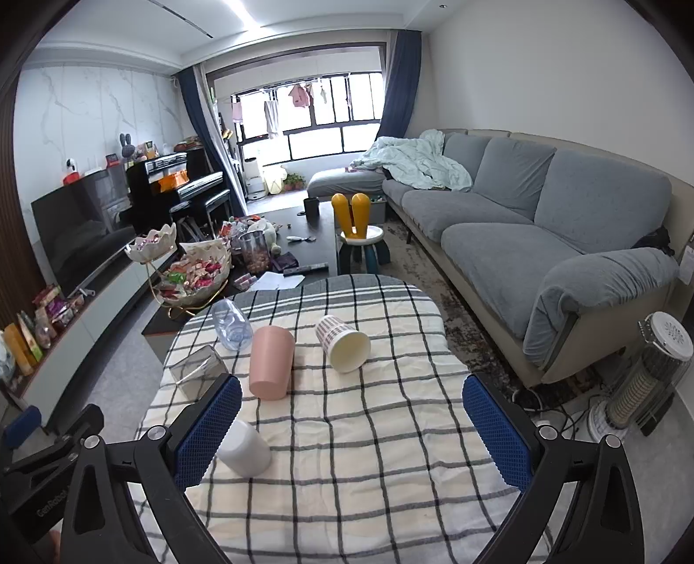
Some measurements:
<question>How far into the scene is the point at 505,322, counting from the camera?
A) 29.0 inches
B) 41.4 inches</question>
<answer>A)</answer>
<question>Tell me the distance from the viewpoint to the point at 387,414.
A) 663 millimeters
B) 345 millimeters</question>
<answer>B)</answer>
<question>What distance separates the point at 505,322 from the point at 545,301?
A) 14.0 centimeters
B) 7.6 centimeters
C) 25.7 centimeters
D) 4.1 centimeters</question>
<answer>C)</answer>
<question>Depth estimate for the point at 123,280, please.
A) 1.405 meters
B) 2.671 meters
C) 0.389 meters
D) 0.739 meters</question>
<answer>A)</answer>
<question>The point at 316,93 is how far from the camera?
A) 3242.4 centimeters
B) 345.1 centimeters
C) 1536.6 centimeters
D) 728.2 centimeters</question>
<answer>B)</answer>
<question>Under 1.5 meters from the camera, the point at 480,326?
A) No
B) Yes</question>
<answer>B)</answer>
